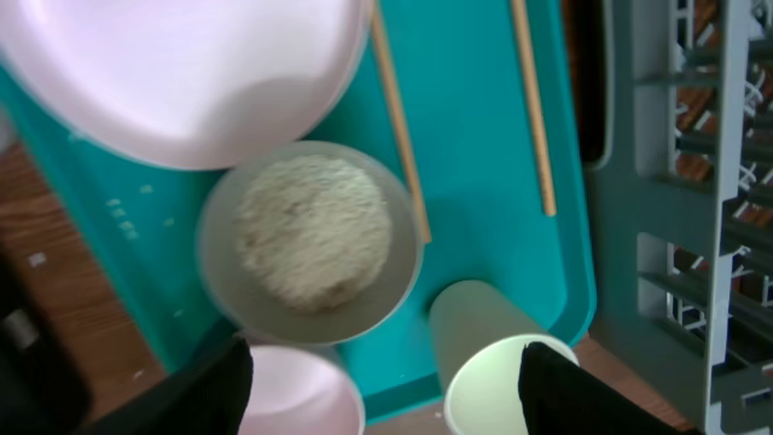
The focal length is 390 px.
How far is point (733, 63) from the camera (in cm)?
15.6
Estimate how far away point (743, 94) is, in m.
0.161
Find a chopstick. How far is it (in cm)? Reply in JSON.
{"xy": [388, 74], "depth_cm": 23.2}
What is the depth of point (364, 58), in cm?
23.0
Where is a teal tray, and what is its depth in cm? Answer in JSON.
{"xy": [133, 201], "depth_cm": 23.9}
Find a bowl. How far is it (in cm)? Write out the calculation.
Position in the image: (269, 320)
Opposite edges: (203, 276), (413, 213)
Size in the image = √((413 - 203)² + (276 - 213)²) = 219 px
Actual size ≈ 13.2 cm
Distance = focal length × actual size / size in the image = 390 × 13.2 / 219 = 23.5 cm
